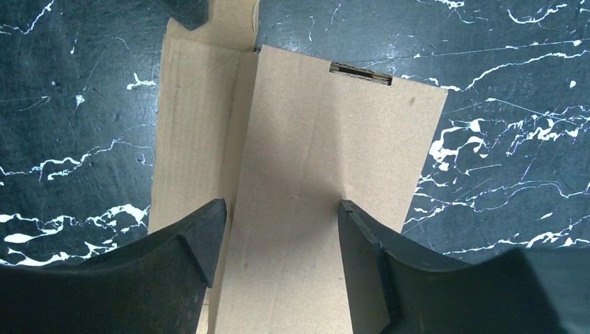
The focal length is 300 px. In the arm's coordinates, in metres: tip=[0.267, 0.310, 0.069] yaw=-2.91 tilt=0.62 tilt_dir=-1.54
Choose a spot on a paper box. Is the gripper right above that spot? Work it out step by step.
Paper box: pixel (293, 131)
Going straight down, the gripper lands at: (279, 205)
Error right in the picture: about 0.007 m
Error up in the picture: about 0.037 m
Picture right, in the arm's axes = (cos(yaw), sin(yaw)) = (cos(-2.91), sin(-2.91)) = (-0.973, -0.230)
Picture up, in the arm's axes = (-sin(yaw), cos(yaw)) = (0.230, -0.973)
Move = error right * picture right + error up * picture up = 0.007 * (-0.973, -0.230) + 0.037 * (0.230, -0.973) = (0.002, -0.038) m
Target = tip + move = (0.267, 0.310) + (0.002, -0.038) = (0.269, 0.272) m
Length of the move = sqrt(0.002^2 + (-0.038)^2) = 0.038 m
Lined up (within 0.02 m)? 0.038 >= 0.02, so no
